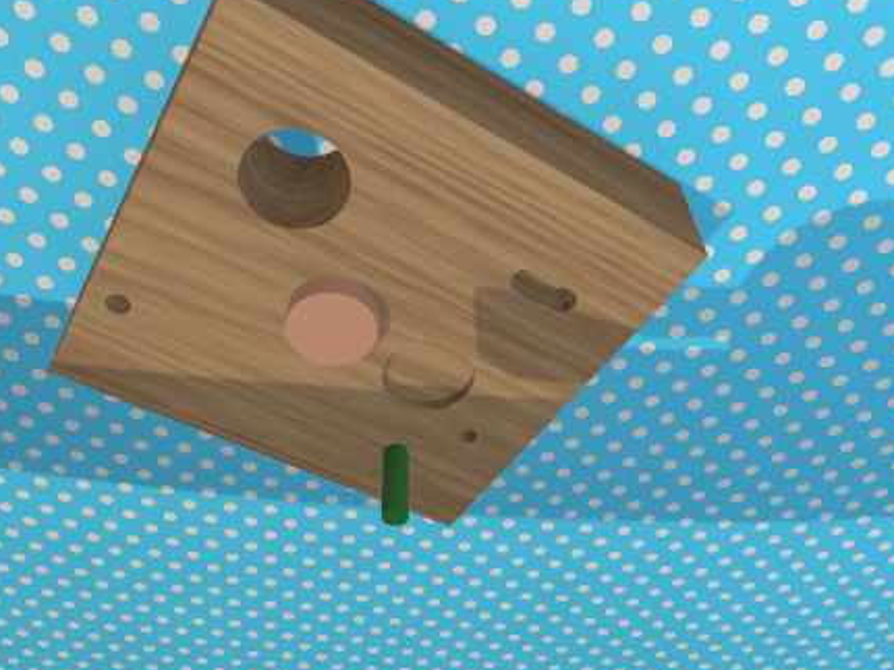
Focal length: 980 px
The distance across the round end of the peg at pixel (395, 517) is 0.8 cm.
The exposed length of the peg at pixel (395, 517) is 2.7 cm.
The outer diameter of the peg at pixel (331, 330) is 2.5 cm.
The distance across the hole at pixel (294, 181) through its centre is 2.8 cm.
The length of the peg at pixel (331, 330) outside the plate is 0.8 cm.
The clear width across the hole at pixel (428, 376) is 2.7 cm.
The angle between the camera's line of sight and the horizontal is 51°.
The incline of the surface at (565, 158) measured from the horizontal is 90°.
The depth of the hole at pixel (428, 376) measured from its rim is 0.4 cm.
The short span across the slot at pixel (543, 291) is 0.8 cm.
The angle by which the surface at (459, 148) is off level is 0°.
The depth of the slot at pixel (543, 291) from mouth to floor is 1.1 cm.
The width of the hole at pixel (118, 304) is 0.7 cm.
